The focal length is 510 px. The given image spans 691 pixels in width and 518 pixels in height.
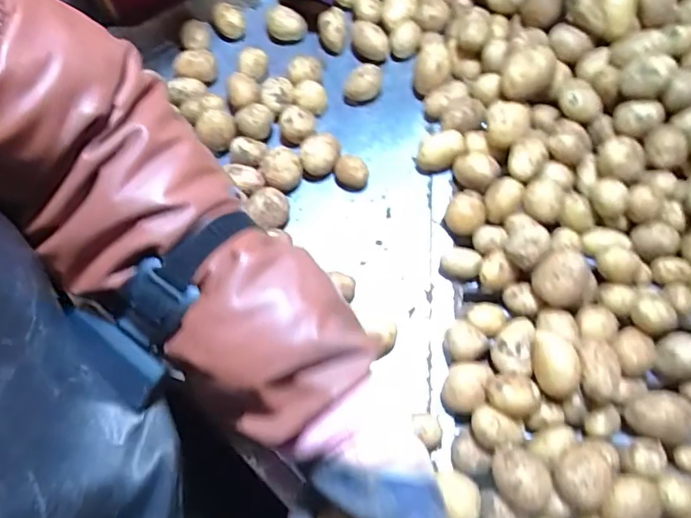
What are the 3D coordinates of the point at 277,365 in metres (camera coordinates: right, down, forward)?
(-0.034, 0.055, 0.261)

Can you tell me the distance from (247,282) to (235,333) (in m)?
0.028

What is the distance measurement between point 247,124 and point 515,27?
36.0cm

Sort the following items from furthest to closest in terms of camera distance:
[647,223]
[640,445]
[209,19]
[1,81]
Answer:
[209,19] > [647,223] > [640,445] > [1,81]

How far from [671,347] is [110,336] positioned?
1.603 feet

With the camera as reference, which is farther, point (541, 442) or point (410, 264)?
point (410, 264)

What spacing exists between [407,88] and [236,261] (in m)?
0.479

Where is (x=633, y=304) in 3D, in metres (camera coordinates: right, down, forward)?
(0.286, 0.046, 0.484)

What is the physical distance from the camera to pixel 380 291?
21.69 inches

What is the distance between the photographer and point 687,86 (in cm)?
53.3

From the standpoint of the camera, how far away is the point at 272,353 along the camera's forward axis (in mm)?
261

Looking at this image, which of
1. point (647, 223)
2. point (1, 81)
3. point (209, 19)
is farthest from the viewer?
point (209, 19)

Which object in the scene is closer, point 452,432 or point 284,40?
point 452,432

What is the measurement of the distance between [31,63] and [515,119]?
45.6 centimetres

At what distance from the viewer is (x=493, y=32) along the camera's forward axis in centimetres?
67.0

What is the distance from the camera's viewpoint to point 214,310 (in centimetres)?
27.2

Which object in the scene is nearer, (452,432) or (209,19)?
(452,432)

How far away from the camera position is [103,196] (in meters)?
0.274

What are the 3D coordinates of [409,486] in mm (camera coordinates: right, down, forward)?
(35, 122, 269)

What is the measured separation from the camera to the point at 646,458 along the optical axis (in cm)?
42.4

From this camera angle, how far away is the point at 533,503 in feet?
1.326

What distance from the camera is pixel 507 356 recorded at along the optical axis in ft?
1.575

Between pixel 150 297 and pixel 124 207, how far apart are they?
0.050 meters
